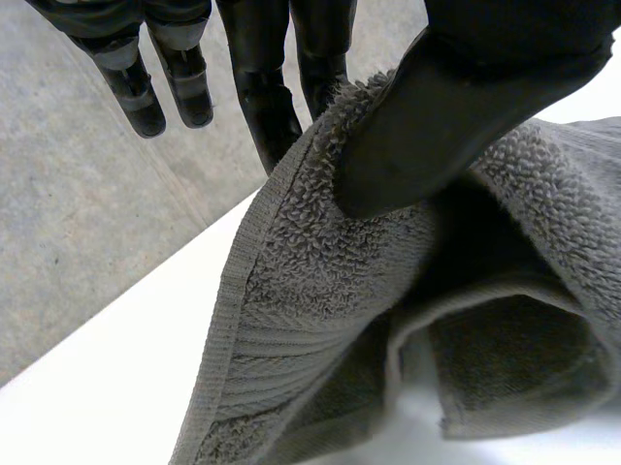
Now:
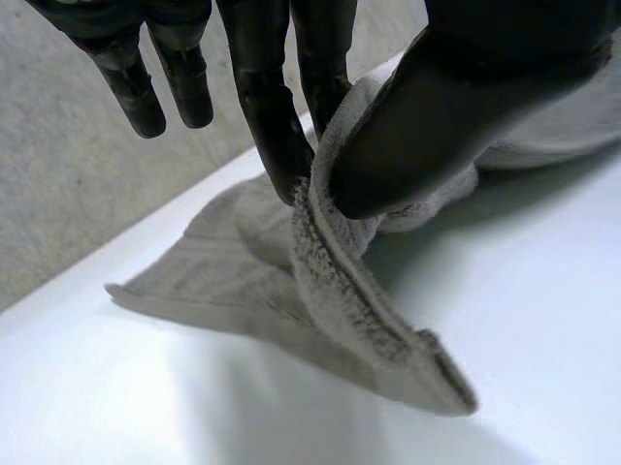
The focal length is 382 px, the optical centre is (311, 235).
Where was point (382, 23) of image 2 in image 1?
[363, 67]
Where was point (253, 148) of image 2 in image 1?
[238, 207]
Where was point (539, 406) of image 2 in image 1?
out of view
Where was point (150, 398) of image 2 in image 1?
out of view
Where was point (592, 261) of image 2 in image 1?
[587, 437]
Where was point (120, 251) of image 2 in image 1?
[100, 334]
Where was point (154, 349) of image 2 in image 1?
out of view
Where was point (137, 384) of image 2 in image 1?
out of view
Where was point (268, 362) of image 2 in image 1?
out of view
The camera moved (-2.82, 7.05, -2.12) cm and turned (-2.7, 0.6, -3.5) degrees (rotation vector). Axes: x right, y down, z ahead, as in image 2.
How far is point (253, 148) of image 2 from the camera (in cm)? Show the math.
In image 1: (238, 207)
Lens distortion: small
Without the rotation = (238, 207) rotated by (2.7, -0.6, 3.5) degrees = (236, 184)
Disparity in y = 184 − 148 = 36 px
Pixels from centre = 184 − 235 = -51 px
Depth = (focal length × move down − pixels from centre × move ahead) ÷ disparity = (382 × 7.05 − (-51) × (-2.12)) ÷ 36 = (2693.1 − 108.12) ÷ 36 = 2584.98 ÷ 36 = 71.8 cm
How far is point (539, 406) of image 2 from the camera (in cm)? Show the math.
In image 1: out of view, so can't triangulate
Depth by eye ≈ 14.0 cm
